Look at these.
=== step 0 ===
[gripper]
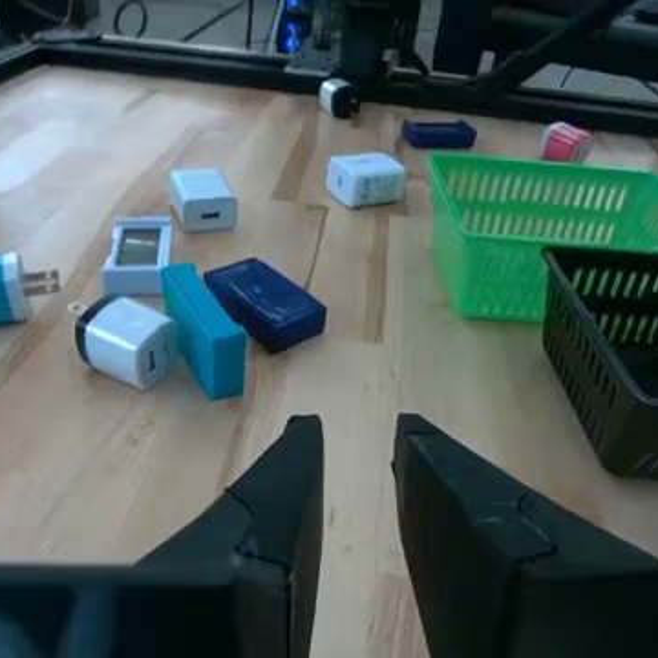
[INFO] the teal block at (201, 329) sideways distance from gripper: Left: 54 mm
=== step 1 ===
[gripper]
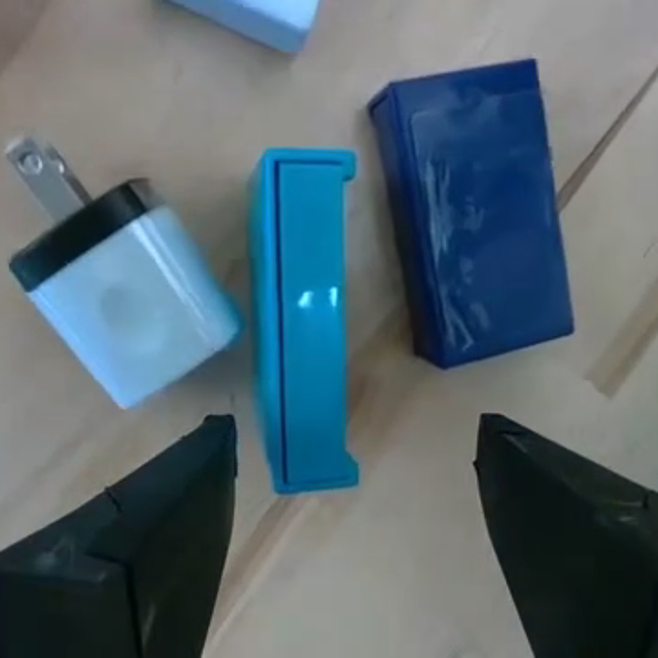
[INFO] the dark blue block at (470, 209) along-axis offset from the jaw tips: 29 mm
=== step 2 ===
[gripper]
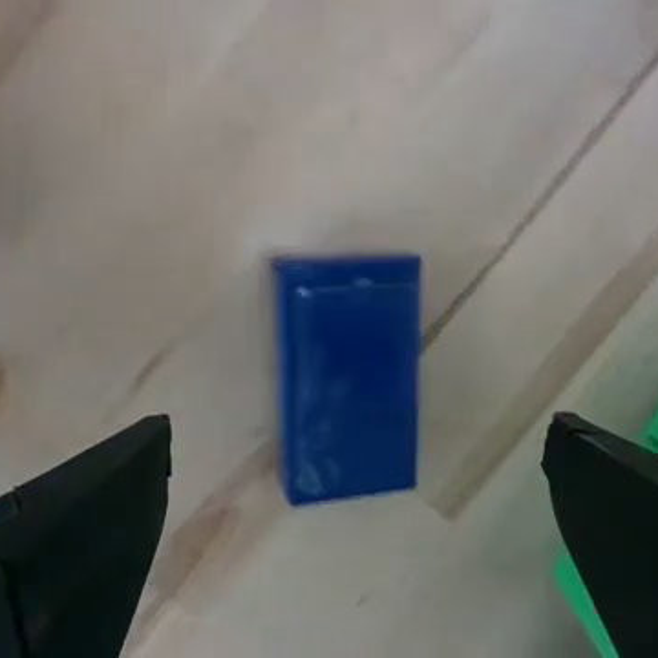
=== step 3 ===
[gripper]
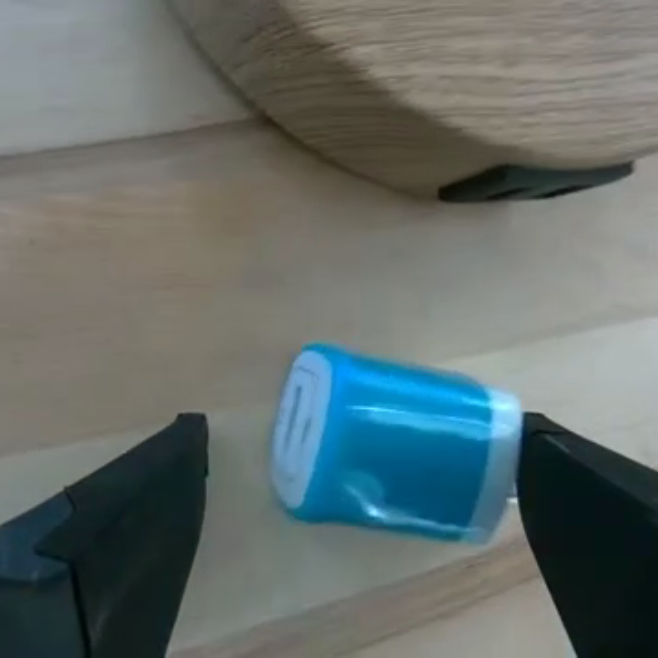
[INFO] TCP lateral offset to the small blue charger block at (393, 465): Right: 3 mm
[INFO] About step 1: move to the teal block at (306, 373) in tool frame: Left: 10 mm, then up: 13 mm, then back: 1 mm
